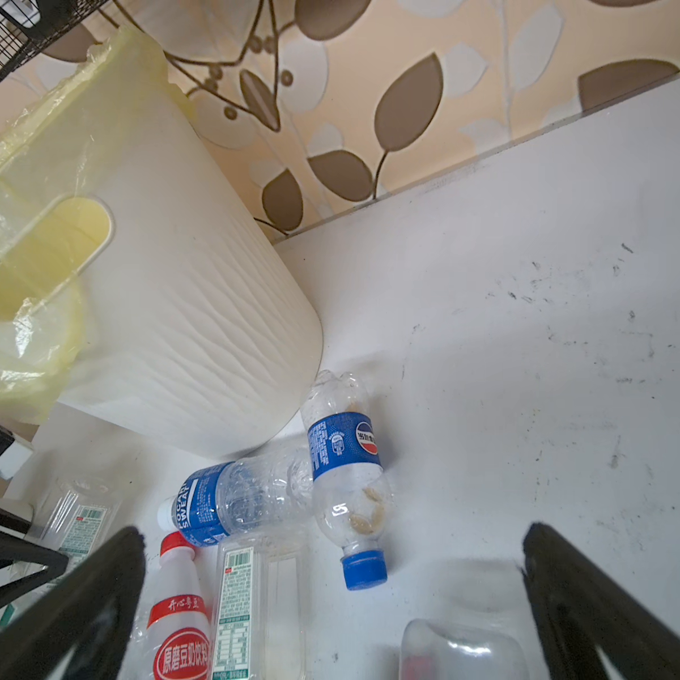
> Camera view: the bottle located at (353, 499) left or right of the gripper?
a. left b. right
b
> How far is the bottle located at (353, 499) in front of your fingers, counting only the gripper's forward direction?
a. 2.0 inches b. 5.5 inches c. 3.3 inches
b
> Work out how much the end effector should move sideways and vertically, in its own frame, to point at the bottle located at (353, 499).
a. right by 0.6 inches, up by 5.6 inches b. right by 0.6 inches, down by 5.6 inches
b
